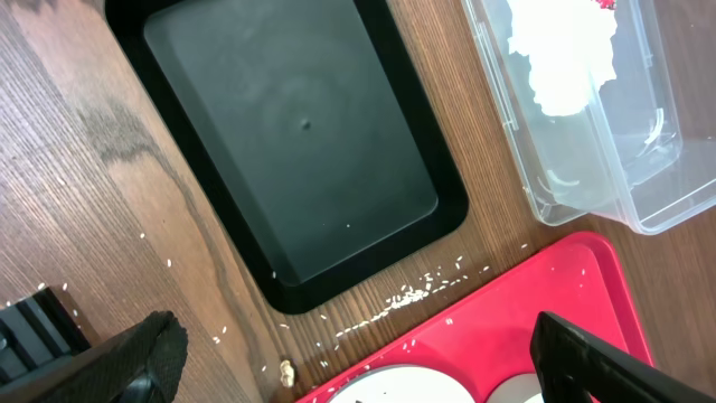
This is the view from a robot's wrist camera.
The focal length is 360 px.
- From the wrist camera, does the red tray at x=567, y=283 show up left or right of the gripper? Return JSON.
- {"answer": "right"}
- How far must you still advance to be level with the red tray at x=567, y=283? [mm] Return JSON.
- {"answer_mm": 241}
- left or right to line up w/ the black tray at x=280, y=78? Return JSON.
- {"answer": "left"}
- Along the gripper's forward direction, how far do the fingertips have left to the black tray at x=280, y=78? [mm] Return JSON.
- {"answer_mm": 246}
